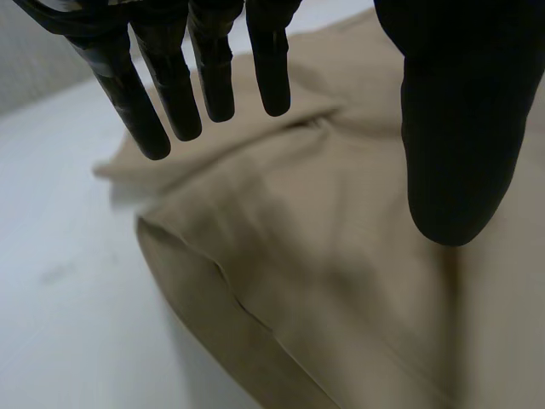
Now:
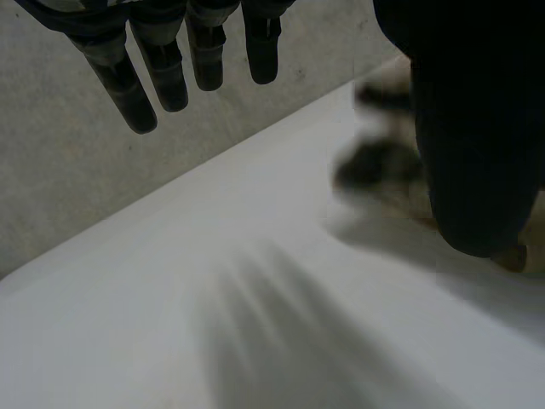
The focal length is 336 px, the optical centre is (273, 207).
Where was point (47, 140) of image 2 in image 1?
out of view
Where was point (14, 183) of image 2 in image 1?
out of view
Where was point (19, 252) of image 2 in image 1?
out of view
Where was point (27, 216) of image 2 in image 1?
out of view
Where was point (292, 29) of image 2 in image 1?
out of view
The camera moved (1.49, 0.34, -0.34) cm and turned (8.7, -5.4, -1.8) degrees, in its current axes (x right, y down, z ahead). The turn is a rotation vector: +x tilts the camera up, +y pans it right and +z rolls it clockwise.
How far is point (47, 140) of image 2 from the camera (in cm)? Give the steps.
In image 1: out of view, so can't triangulate
Depth by eye ~ 62.1 cm
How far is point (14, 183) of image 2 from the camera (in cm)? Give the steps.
In image 1: out of view, so can't triangulate
Depth by eye ~ 61.9 cm
